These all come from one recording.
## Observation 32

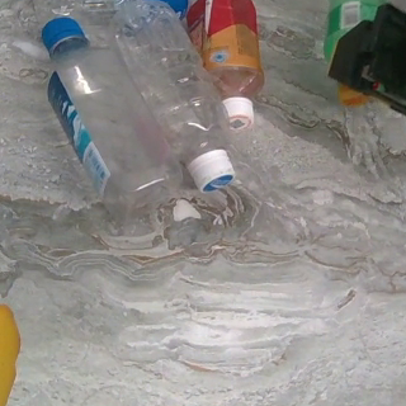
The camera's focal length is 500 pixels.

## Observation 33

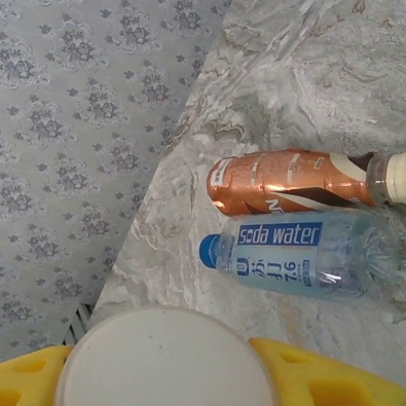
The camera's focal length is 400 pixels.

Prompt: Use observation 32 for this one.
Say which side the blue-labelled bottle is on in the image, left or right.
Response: left

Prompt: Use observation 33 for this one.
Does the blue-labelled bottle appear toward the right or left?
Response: right

